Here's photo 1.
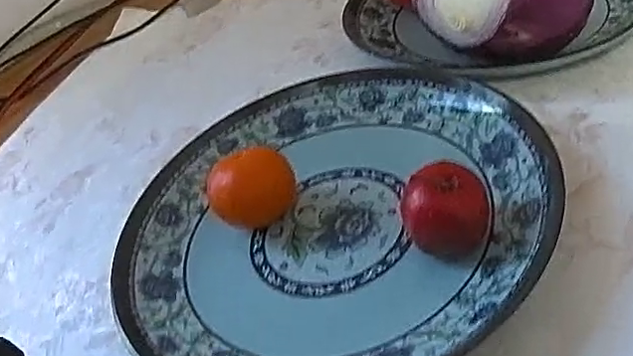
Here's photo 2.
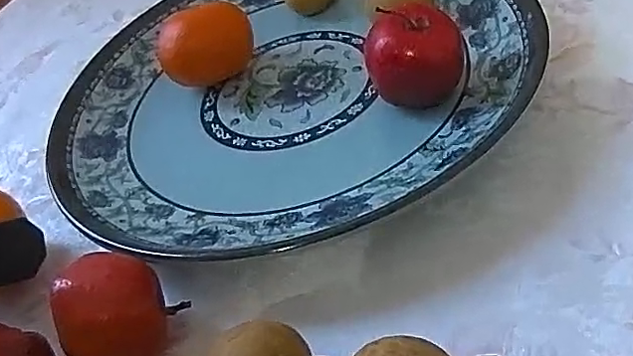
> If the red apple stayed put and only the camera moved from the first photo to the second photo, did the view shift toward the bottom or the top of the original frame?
the bottom
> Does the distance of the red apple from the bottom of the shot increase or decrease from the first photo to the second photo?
increase
